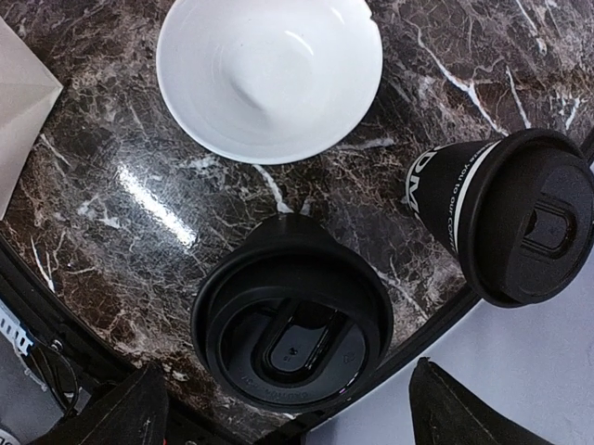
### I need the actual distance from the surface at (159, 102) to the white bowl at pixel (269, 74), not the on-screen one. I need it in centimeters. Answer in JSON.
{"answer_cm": 8.3}

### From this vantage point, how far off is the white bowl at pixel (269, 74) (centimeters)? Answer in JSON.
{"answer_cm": 19.2}

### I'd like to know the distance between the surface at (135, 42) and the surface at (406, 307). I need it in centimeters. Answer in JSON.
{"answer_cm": 30.3}

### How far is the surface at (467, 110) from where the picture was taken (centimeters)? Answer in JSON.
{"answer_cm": 20.8}

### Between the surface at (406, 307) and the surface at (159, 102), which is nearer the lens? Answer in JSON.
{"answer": "surface at (159, 102)"}

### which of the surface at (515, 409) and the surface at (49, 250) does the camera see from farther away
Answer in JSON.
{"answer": "surface at (49, 250)"}

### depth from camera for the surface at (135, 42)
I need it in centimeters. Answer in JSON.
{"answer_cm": 19.2}

